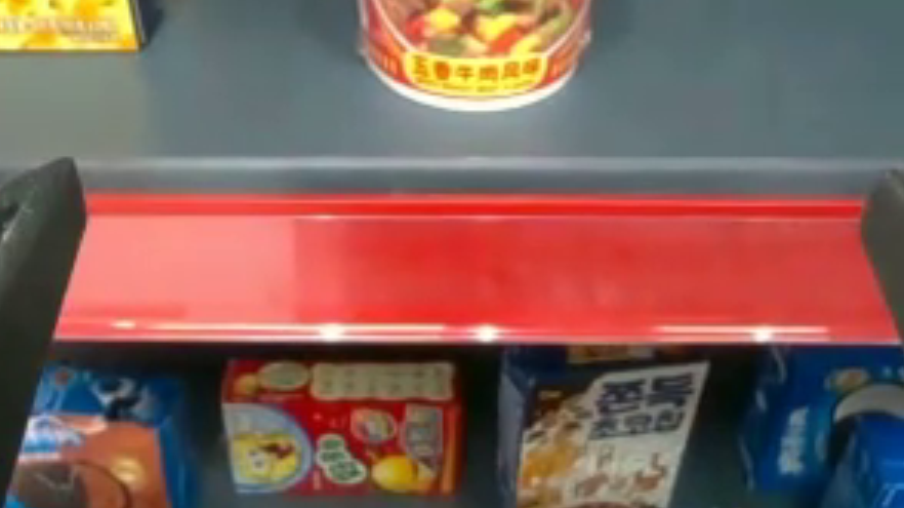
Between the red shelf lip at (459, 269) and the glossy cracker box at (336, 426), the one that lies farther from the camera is the glossy cracker box.
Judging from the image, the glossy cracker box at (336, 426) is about 148 millimetres long.
